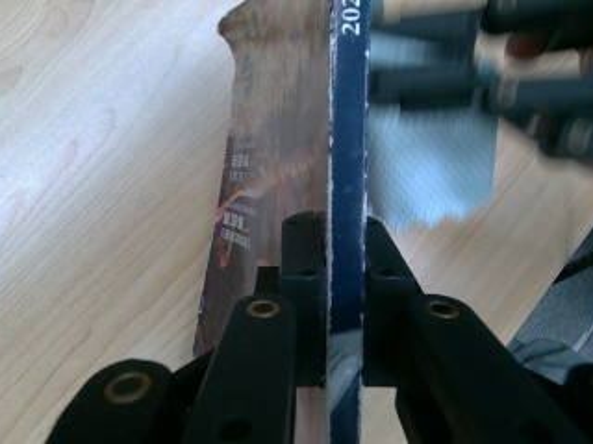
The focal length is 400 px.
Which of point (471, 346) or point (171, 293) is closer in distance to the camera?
point (471, 346)

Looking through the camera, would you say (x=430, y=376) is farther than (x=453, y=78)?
No

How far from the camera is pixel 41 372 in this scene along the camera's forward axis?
0.258m

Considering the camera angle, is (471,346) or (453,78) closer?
(471,346)

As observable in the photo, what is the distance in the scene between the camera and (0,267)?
0.253m

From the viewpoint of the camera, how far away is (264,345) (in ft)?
0.211

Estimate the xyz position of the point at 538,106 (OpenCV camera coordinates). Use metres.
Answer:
(0.066, -0.032, 0.111)

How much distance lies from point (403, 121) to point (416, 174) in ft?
0.059

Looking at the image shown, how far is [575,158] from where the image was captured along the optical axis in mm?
109

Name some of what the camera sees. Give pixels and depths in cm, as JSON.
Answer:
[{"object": "book", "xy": [347, 139], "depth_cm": 7.3}]

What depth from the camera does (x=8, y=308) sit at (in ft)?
0.832

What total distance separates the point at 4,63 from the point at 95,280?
154mm

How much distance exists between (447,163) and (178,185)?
0.663 ft

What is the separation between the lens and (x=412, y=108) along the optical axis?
0.126 m

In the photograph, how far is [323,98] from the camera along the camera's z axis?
0.079m

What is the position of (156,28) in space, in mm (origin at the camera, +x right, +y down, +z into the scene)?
(-100, -138, 281)

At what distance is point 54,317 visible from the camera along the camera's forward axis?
0.856 ft

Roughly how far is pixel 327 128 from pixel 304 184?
3.6cm
